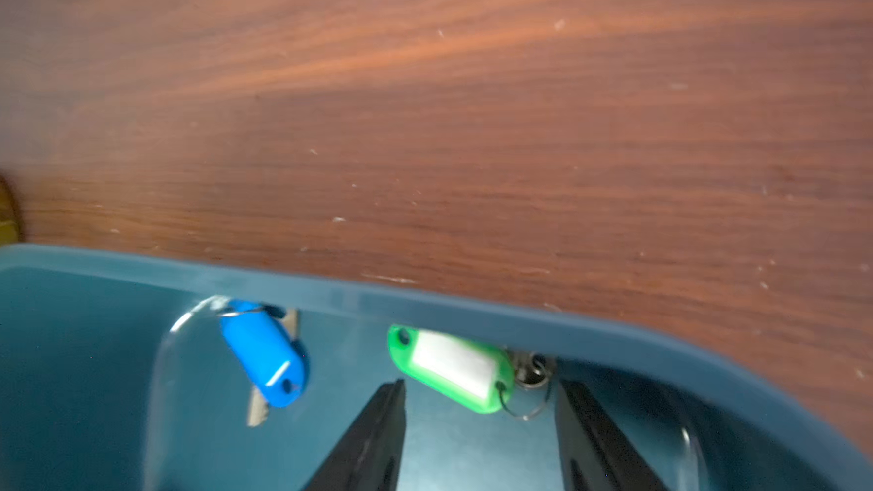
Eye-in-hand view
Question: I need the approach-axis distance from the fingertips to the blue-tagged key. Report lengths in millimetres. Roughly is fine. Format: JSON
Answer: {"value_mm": 39}

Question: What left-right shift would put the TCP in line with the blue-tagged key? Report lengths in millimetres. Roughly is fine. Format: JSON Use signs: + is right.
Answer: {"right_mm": -88}

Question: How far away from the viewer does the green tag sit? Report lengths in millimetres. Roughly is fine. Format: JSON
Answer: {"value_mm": 109}

